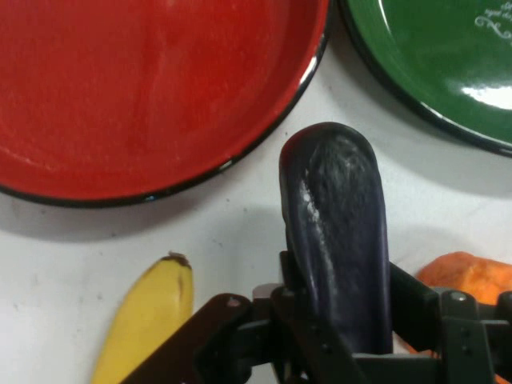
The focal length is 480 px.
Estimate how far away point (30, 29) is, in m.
0.284
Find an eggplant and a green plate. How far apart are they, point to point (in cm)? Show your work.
Eggplant: pixel (330, 178), depth ≈ 15.4 cm
Green plate: pixel (440, 52), depth ≈ 27.2 cm
Offset across the image ≈ 10.8 cm
Depth offset = 27.2 − 15.4 = 11.8 cm
Straight-line distance = √(offset across the image² + depth offset²) = √(10.8² + 11.8²) = 16.0 cm
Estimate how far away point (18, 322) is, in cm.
25.5
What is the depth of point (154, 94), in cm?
27.4
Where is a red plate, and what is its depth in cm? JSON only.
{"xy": [132, 99], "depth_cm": 27.4}
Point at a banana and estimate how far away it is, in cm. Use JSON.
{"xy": [157, 304], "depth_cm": 23.1}
